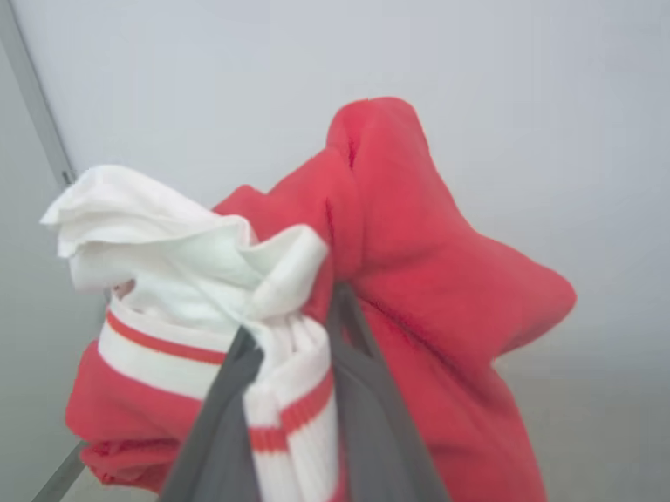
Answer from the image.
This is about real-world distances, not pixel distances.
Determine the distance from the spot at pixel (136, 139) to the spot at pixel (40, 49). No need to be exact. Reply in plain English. The actual distance between the spot at pixel (136, 139) and the spot at pixel (40, 49) is close to 166 mm.
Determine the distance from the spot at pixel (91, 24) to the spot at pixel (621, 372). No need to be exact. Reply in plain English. The actual distance between the spot at pixel (91, 24) and the spot at pixel (621, 372) is close to 799 mm.
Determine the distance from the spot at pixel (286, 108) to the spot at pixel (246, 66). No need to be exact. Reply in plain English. The actual distance between the spot at pixel (286, 108) and the spot at pixel (246, 66) is close to 64 mm.
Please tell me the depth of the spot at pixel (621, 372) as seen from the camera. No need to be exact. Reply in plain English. The distance from the camera to the spot at pixel (621, 372) comes out to 545 mm.
